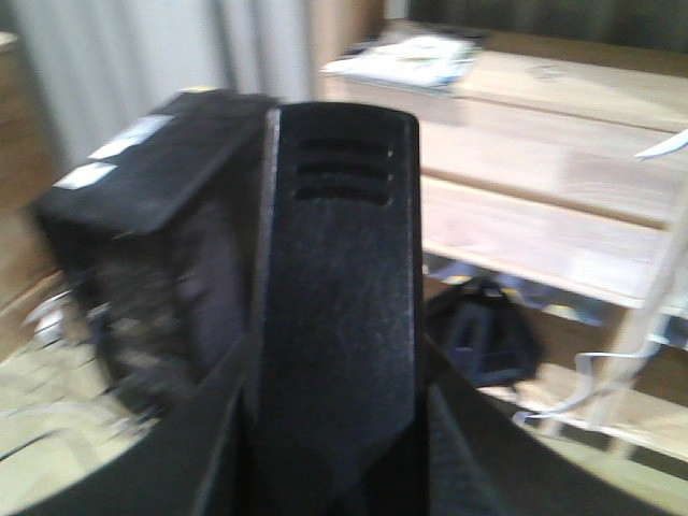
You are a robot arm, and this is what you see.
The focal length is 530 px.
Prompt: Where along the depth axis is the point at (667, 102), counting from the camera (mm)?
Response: About 744mm.

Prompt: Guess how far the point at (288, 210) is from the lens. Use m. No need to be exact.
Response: Estimated at 0.10m.

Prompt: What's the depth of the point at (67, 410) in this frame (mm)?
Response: The point at (67, 410) sits about 1229mm away.

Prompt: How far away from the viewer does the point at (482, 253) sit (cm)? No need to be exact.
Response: 93cm.

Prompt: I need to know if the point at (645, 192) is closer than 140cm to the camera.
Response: Yes

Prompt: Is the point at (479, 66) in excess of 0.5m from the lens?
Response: Yes

